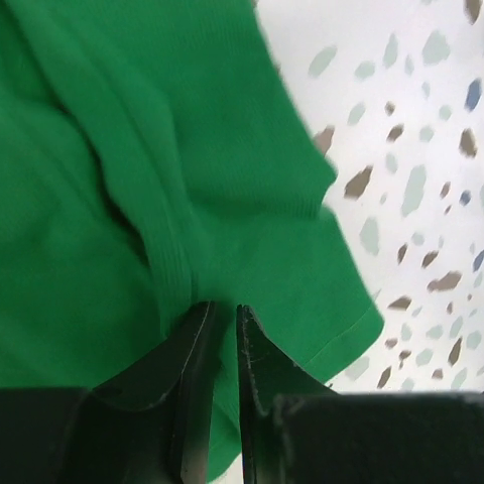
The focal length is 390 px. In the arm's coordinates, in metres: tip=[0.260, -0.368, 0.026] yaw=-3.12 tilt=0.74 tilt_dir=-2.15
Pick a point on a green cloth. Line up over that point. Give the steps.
Green cloth: at (123, 171)
Going straight down, the gripper lands at: (225, 310)
Error right in the picture ≈ -0.034 m
Error up in the picture ≈ 0.052 m
Picture right, in the arm's axes = (cos(yaw), sin(yaw)) = (cos(-3.12), sin(-3.12)) = (-1.000, -0.022)
Picture up, in the arm's axes = (-sin(yaw), cos(yaw)) = (0.022, -1.000)
Move = error right × picture right + error up × picture up = -0.034 × (-1.000, -0.022) + 0.052 × (0.022, -1.000) = (0.035, -0.051) m
New position = tip + move = (0.260, -0.368) + (0.035, -0.051) = (0.295, -0.419) m
Distance to move = √(0.035² + (-0.051)²) = 0.062 m
Already lined up (within 0.02 m)? 0.062 ≥ 0.02, so no
